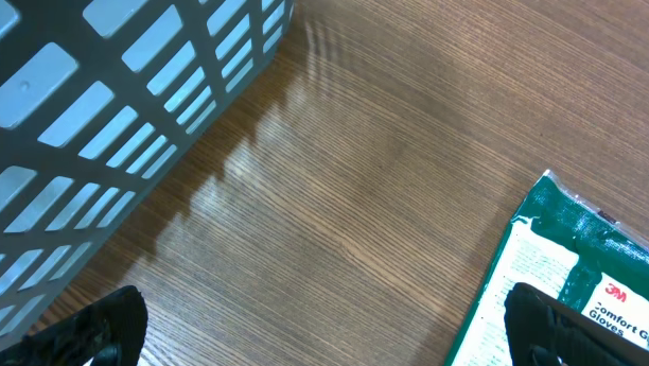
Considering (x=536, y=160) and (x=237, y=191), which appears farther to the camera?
(x=536, y=160)

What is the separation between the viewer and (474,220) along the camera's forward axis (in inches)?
10.51

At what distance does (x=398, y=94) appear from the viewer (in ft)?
0.926

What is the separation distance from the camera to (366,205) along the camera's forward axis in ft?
0.864

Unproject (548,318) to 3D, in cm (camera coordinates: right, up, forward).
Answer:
(4.9, -3.0, 7.4)

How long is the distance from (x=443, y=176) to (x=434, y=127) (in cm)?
4.1

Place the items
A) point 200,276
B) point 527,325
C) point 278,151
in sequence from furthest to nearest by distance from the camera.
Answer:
point 278,151, point 200,276, point 527,325

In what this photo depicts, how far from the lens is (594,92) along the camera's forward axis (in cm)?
29.6

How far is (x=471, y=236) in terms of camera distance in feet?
0.867

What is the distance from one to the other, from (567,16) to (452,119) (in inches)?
6.17

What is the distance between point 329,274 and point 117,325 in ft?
0.598

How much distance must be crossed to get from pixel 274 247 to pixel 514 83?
24.4cm

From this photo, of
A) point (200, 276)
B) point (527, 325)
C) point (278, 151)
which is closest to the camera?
point (527, 325)

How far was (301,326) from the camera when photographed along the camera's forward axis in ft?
0.800

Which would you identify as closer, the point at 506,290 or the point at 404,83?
the point at 506,290

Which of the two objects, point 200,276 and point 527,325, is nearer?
point 527,325

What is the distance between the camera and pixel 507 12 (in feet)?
1.002

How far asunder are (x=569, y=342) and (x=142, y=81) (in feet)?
0.509

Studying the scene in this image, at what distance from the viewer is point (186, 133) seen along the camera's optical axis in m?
0.212

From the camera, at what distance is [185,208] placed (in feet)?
0.831

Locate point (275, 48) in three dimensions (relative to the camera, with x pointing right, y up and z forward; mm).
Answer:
(-37, 100, 256)

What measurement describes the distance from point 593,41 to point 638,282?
209 millimetres

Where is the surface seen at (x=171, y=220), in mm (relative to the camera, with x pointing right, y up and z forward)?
(-111, -27, 251)
